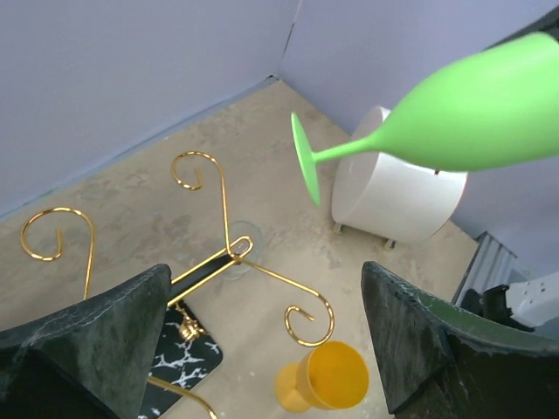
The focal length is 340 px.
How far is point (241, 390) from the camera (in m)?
0.532
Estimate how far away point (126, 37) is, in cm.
53.5
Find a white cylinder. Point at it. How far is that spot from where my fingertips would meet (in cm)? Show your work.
Where the fingertips would meet: at (265, 269), depth ~ 14.8 cm
White cylinder: at (387, 196), depth ~ 59.2 cm
Forward = object depth - fingertip depth = 59.2 - 14.8 = 44.4 cm
Right of the fingertips ~ 18.8 cm
Down from the fingertips ~ -5.2 cm
Straight-line distance = sqrt(forward**2 + right**2 + down**2) = sqrt(44.4**2 + 18.8**2 + (-5.2)**2) = 48.5 cm
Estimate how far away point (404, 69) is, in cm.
78.9
